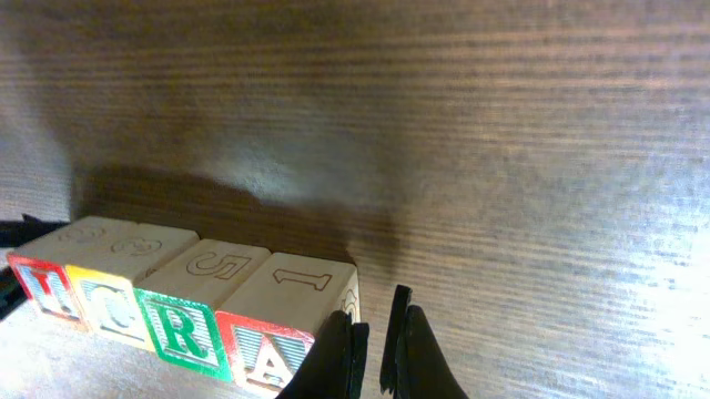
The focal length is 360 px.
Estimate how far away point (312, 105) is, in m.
0.10
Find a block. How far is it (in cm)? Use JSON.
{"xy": [183, 292], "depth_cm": 10.3}
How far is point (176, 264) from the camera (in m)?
0.12
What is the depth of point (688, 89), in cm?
6.8
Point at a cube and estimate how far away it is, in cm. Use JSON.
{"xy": [104, 273], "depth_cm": 10.9}
